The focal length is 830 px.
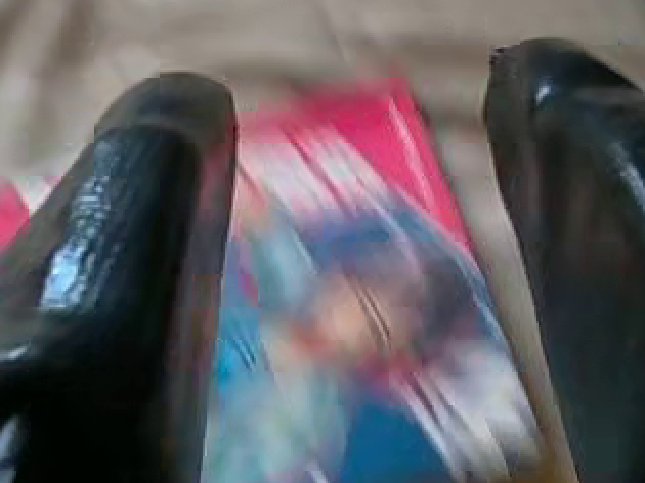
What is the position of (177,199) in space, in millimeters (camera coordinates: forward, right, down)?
(66, -12, -3)

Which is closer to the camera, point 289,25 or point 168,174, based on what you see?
point 168,174

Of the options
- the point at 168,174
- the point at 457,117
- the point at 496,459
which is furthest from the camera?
the point at 457,117

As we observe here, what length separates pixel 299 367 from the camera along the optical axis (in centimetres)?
25.7

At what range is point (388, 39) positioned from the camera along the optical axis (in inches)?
12.86

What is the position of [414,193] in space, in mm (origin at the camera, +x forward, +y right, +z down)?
(283, 31, -17)

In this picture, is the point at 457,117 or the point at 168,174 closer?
the point at 168,174

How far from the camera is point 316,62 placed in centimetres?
32.6

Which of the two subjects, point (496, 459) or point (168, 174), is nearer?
point (168, 174)

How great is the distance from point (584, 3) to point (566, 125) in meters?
0.27

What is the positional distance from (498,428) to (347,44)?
16.5cm

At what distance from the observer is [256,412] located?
25.1 cm

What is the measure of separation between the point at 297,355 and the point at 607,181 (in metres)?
0.20

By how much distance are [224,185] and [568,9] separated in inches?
10.84

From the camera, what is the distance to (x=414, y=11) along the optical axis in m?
0.33

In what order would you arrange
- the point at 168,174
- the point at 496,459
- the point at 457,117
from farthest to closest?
the point at 457,117 → the point at 496,459 → the point at 168,174

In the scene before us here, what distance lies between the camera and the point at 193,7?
353 mm

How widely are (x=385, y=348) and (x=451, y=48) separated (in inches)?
5.13

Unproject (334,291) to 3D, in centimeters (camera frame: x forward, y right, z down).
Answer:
(26.8, 0.3, 1.6)

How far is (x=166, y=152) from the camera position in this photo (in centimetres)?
7.0

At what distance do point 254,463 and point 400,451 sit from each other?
0.04 metres

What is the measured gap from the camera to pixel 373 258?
0.27m

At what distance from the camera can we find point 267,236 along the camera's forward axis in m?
0.28
